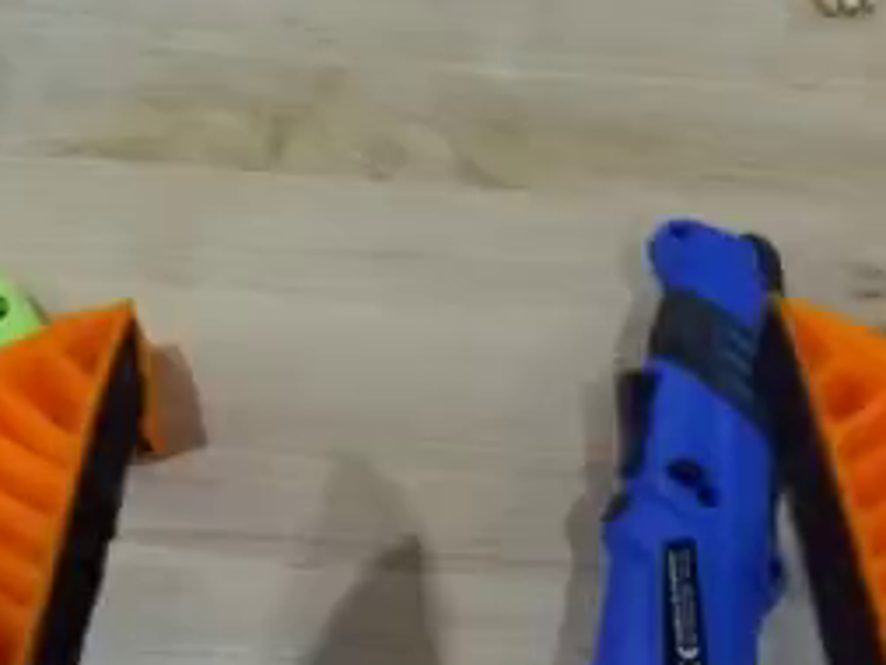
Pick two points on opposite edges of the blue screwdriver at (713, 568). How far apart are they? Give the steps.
Physical size: about 5.0 cm
Opposite edges: (608, 558), (782, 575)
Size in pixels = sqrt((782 - 608)^2 + (575 - 558)^2) = 175 px
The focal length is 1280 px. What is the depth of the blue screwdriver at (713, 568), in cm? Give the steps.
Depth = focal length * physical size / size in pixels = 1280 * 5.0 / 175 = 36.6 cm
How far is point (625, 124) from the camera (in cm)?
46.6
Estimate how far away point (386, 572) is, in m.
0.41
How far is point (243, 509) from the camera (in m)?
0.41
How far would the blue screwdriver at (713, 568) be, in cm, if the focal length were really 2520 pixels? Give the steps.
Depth = focal length * physical size / size in pixels = 2520 * 5.0 / 175 = 72.0 cm
